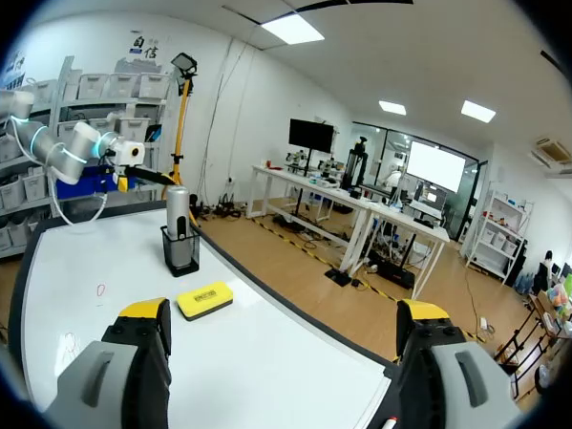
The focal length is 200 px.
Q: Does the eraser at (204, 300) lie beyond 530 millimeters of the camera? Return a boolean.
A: false
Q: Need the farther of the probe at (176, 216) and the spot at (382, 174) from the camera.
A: the spot at (382, 174)
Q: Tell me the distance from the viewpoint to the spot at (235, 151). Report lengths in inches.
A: around 113.5 inches
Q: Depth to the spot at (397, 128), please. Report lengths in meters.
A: around 4.618 meters
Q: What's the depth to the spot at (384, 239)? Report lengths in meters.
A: around 2.595 meters
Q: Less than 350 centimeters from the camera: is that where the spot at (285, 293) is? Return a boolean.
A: true
